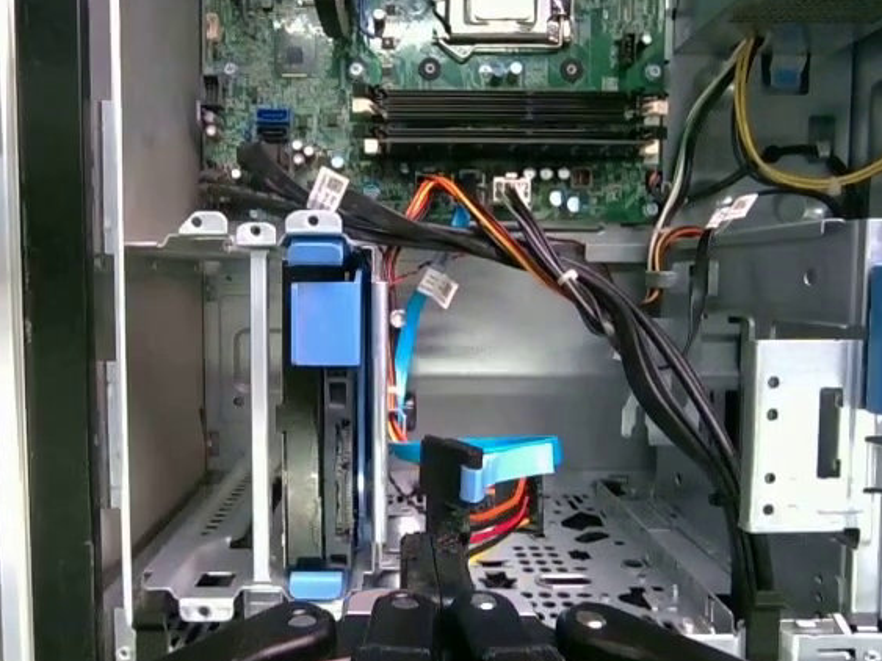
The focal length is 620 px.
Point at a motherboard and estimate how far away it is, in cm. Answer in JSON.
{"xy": [491, 61], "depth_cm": 32.5}
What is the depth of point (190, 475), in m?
0.305
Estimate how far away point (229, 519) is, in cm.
26.1
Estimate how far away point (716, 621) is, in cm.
20.9
